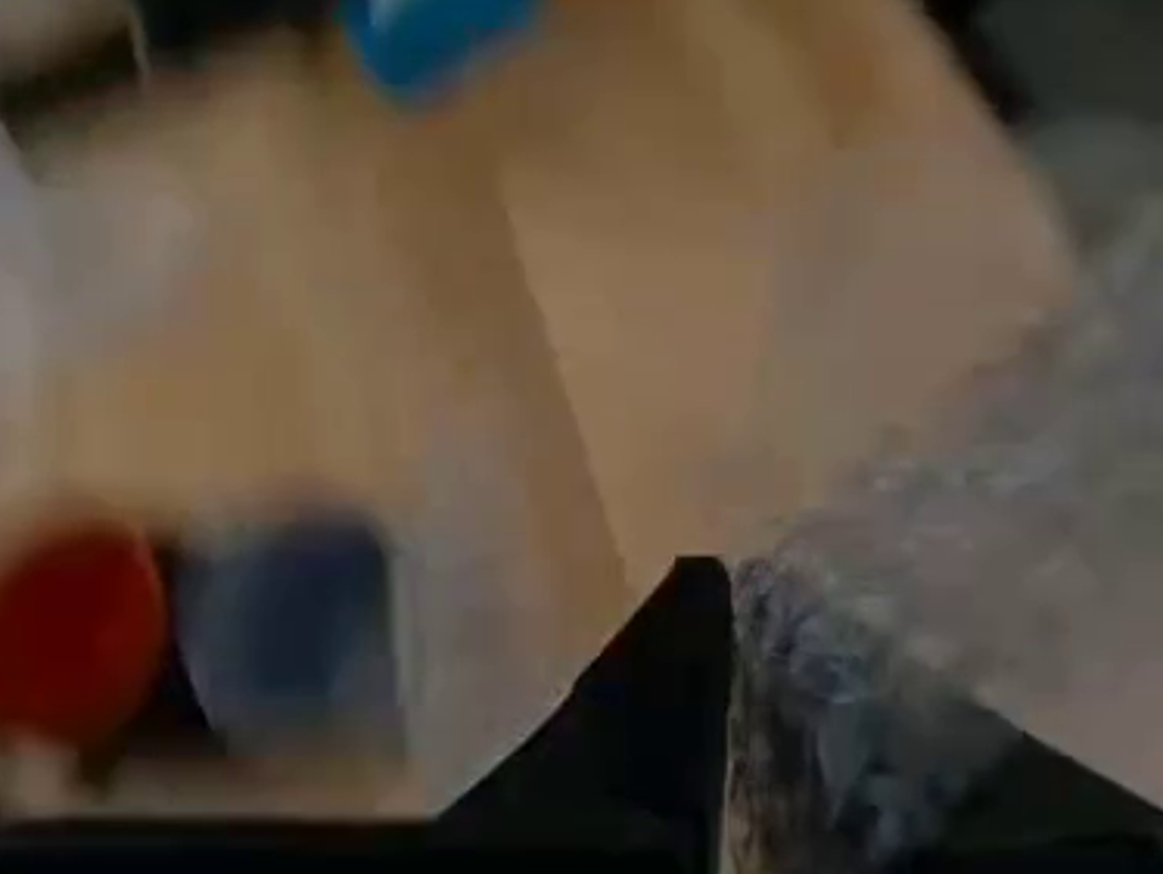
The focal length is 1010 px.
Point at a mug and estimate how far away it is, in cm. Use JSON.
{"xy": [60, 632], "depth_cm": 38.9}
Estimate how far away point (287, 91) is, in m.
0.617
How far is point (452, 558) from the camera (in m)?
0.462
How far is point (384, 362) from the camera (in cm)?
51.7
